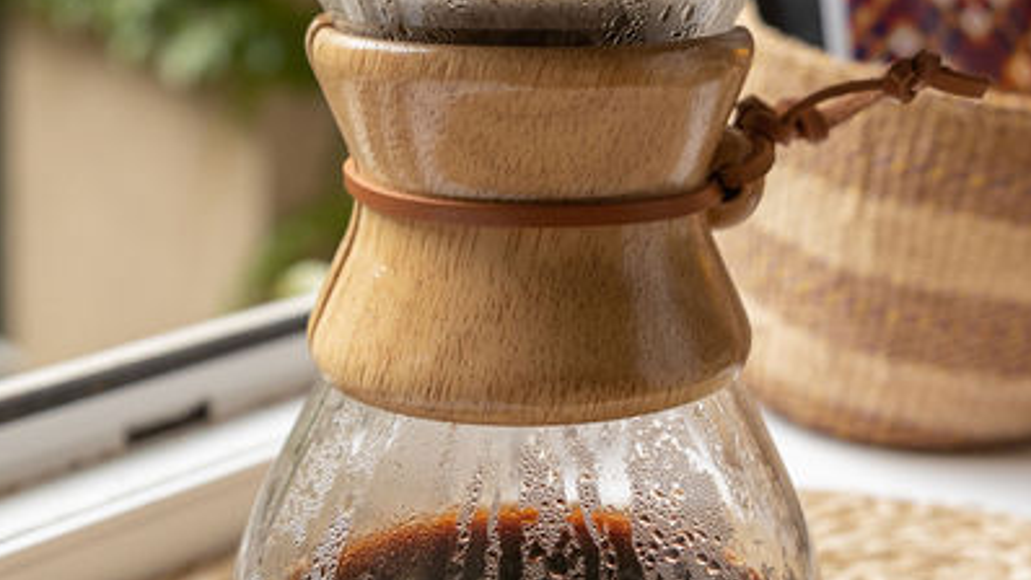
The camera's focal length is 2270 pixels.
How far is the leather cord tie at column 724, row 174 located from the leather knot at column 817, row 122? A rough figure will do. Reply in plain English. I'd say 31 mm.
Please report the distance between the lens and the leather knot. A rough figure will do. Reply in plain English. Close to 476 mm.
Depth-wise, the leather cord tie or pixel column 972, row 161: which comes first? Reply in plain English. The nearer one is the leather cord tie.
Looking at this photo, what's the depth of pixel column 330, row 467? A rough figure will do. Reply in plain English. The camera is 441 mm from pixel column 330, row 467.
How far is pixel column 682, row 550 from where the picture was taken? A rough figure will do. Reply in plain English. Approximately 431 mm.
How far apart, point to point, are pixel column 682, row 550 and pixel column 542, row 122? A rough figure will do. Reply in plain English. That's roughly 88 mm.
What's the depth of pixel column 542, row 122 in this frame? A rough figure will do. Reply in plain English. The camera is 416 mm from pixel column 542, row 122.
